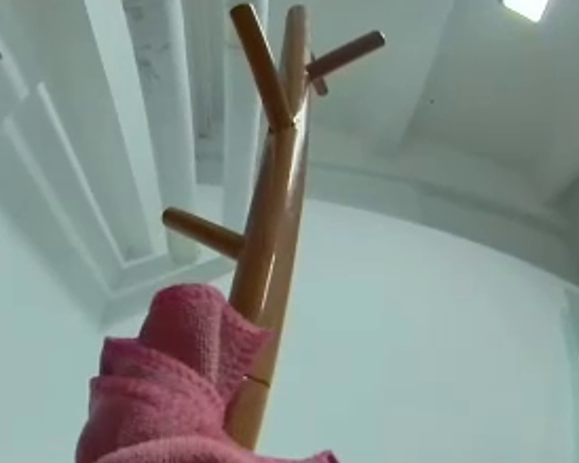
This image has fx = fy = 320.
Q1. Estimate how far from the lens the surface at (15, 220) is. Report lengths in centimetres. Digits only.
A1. 58.7

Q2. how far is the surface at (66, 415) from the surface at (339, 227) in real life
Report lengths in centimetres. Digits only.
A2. 150.4

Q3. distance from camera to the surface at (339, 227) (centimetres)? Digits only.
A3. 172.3

